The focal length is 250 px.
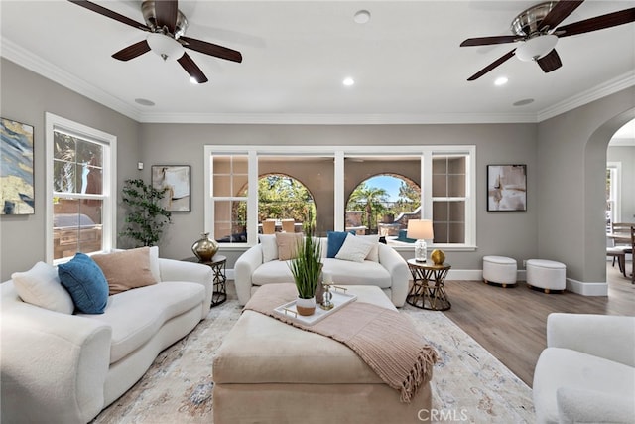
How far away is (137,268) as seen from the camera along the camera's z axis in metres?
2.38

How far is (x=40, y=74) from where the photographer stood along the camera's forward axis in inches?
99.7

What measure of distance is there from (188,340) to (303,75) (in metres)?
2.93

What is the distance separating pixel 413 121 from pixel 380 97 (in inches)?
38.8

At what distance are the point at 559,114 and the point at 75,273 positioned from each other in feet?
19.5

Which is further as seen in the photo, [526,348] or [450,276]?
[450,276]

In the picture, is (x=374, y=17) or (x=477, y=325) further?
(x=477, y=325)

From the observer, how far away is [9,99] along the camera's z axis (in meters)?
2.27

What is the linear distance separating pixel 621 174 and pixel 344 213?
655cm

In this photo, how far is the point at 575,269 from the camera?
11.7 ft

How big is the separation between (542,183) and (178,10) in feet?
17.1

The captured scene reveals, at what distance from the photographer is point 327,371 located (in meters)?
1.34

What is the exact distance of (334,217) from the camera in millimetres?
4270

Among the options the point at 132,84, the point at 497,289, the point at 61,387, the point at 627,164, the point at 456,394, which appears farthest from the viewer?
the point at 627,164

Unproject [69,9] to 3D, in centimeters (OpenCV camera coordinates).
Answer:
(-183, -150, 186)

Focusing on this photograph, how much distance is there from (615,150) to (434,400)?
774cm

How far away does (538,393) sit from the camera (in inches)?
43.7

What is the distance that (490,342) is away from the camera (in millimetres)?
2301

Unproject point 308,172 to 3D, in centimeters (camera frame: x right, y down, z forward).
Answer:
(-21, -90, 568)

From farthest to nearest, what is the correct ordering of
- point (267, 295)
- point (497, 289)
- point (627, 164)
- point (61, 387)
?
point (627, 164), point (497, 289), point (267, 295), point (61, 387)

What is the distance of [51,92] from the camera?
2.65m

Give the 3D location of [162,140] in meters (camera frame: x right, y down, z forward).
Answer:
(-2.51, -1.16, 4.07)

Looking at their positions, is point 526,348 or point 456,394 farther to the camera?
point 526,348
